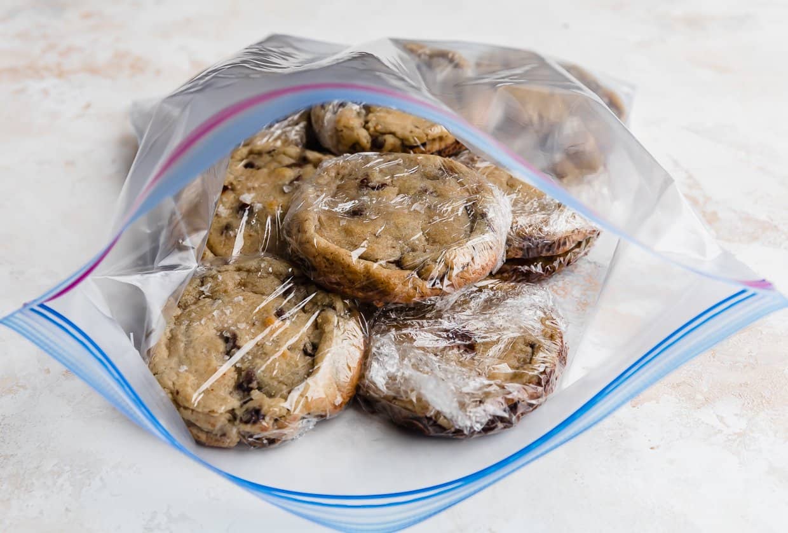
real length of the cookie wrapped in plastic wrap at (396, 227), in millimeters?
83

